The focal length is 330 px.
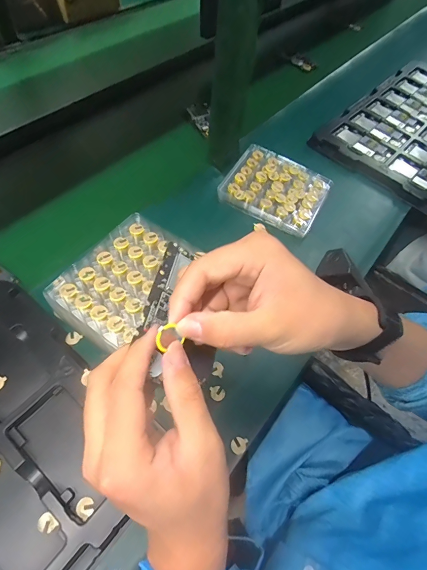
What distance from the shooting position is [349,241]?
0.560 m

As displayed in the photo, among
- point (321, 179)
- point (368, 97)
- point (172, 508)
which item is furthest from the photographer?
point (368, 97)

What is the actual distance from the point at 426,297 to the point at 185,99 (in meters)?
0.822

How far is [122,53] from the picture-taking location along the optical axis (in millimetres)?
898

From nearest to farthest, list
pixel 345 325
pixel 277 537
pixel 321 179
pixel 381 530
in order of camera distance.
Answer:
pixel 345 325 → pixel 381 530 → pixel 277 537 → pixel 321 179

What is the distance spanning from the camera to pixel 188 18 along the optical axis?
80.3cm

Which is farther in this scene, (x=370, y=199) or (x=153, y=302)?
(x=370, y=199)

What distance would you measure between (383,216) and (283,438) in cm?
42.5

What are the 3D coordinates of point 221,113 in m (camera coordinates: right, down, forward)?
(0.013, -0.283, 0.545)

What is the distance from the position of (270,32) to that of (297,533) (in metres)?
1.588

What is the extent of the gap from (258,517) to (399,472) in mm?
230

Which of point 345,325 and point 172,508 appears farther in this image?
point 345,325

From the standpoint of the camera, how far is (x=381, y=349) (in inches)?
10.84

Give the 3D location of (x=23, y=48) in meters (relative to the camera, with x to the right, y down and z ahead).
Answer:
(-0.498, -0.621, 0.867)

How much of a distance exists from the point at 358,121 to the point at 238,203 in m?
0.395

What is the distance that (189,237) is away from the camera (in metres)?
0.715

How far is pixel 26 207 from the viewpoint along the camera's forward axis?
43.95 inches

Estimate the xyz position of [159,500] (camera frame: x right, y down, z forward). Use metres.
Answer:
(-0.031, 0.122, 0.188)

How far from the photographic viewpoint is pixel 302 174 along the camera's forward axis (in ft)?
1.981

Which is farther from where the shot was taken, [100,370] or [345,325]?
[345,325]

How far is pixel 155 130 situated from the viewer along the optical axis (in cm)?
106.4

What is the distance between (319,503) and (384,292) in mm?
493

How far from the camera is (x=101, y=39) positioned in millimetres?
883
